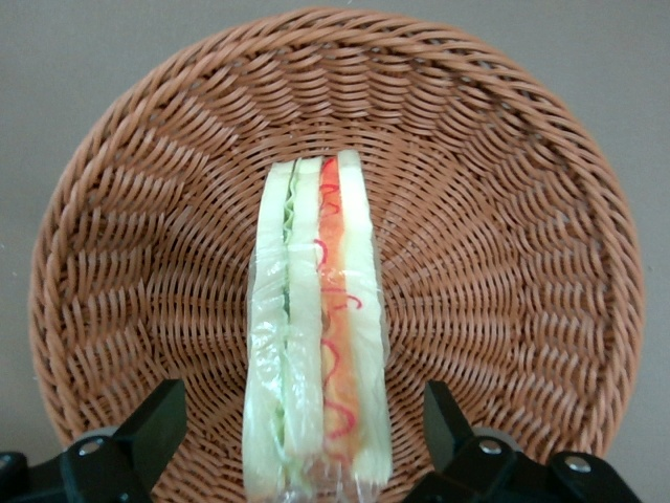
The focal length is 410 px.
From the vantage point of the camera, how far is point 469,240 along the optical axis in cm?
23.5

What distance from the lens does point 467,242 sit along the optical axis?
0.235m

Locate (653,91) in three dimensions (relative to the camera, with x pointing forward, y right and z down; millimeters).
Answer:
(242, 189, -99)

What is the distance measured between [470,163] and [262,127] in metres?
0.117

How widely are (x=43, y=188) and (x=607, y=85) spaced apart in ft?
1.105

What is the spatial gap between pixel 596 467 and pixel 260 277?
0.121 metres

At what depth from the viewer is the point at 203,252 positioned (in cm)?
23.1

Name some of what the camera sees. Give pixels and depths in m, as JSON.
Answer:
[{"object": "basket", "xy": [501, 189], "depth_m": 0.223}, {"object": "sandwich", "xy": [317, 334], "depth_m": 0.144}]

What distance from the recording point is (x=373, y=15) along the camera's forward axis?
17.9cm

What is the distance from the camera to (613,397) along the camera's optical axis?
199mm

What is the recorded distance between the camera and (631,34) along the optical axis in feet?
0.780

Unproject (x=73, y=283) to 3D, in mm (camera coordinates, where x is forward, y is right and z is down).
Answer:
(195, -127, 13)

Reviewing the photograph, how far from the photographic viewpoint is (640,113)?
24.3 centimetres

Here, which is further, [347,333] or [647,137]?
[647,137]

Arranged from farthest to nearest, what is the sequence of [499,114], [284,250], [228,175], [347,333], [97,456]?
[228,175], [499,114], [284,250], [347,333], [97,456]

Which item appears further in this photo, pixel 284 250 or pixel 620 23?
pixel 620 23

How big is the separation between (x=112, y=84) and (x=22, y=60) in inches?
1.92

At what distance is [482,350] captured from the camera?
240 mm
